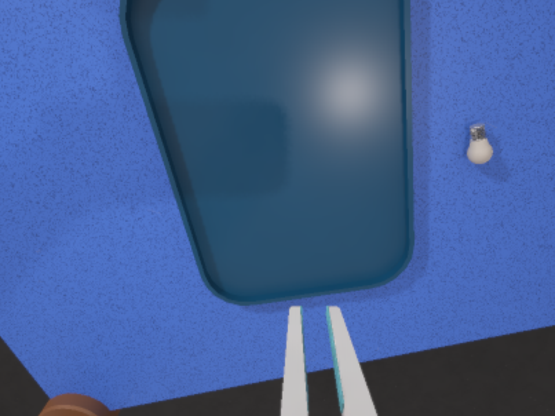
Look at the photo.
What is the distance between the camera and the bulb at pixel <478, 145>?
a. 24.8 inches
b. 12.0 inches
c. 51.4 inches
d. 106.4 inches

b

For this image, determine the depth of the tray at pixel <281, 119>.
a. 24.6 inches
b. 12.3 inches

b

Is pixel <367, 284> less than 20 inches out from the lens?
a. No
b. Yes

b

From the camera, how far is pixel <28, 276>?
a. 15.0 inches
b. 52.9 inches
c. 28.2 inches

a

